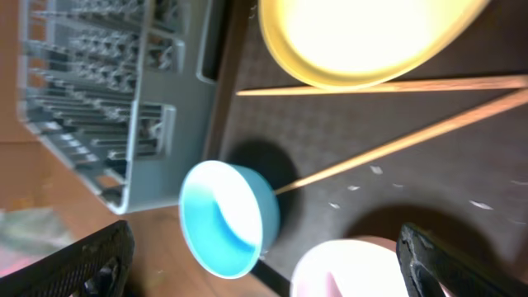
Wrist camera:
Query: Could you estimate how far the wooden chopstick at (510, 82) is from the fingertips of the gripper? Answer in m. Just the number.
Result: 0.187
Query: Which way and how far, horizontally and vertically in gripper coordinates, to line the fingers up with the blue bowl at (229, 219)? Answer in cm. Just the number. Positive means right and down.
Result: (-4.0, 14.2)
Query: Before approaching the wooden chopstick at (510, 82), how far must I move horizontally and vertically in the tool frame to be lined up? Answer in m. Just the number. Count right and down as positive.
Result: (0.155, -0.039)
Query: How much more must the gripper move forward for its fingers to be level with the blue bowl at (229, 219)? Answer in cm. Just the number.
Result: 18.7
